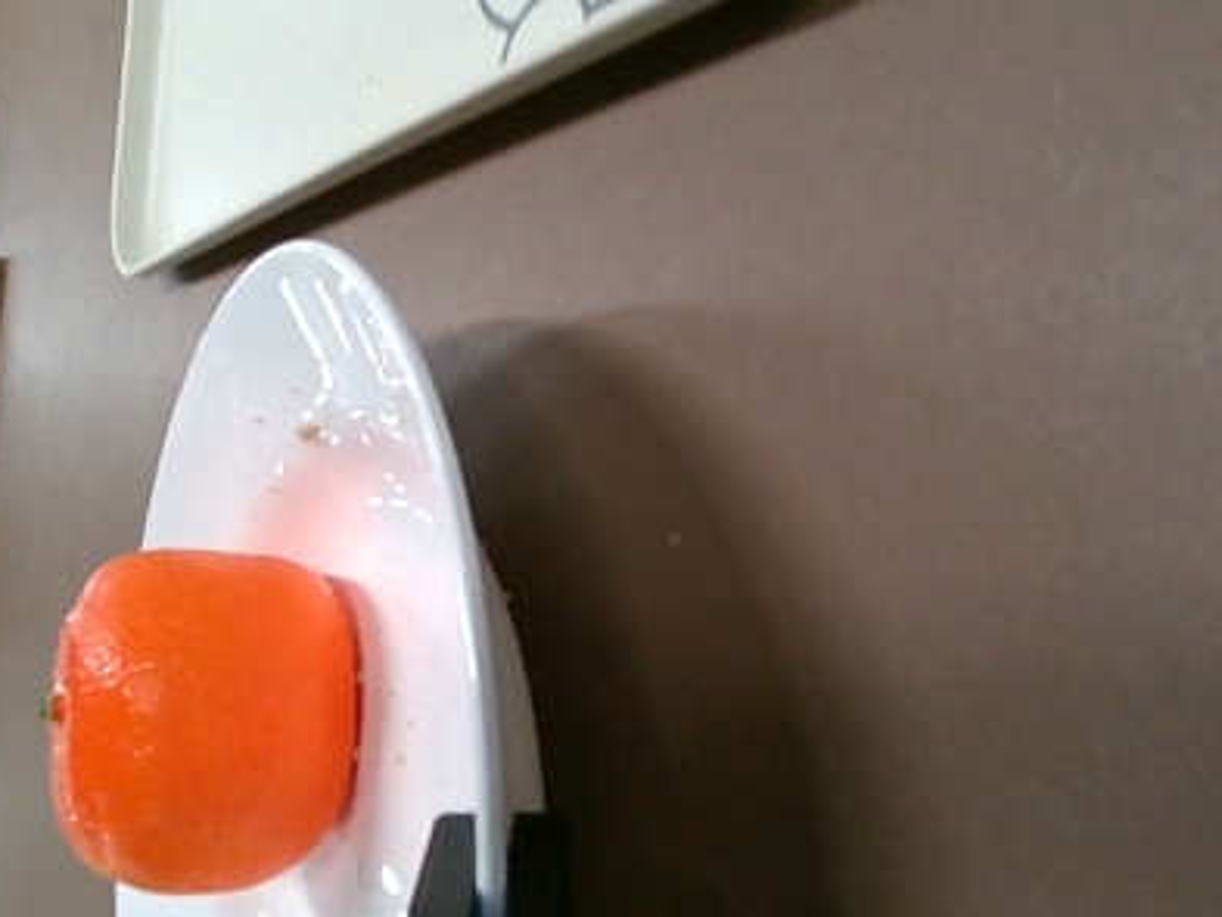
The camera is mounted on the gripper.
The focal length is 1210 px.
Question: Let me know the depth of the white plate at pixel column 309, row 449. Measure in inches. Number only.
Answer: 11

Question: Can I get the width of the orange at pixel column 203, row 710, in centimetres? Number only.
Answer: 6

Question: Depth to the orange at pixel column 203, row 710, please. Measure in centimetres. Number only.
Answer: 23

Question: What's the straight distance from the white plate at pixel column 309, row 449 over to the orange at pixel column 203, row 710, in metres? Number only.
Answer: 0.07

